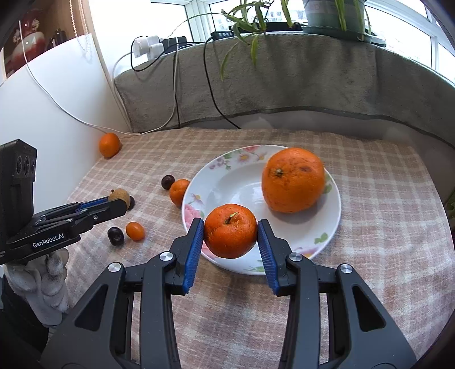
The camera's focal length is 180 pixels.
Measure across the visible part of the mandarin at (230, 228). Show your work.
Physical size ≈ 3.9 cm
Edges: (230, 203), (230, 259)
Size in pixels = 259 − 203 = 56 px
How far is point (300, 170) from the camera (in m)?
0.15
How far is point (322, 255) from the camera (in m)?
0.15
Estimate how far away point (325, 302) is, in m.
0.11
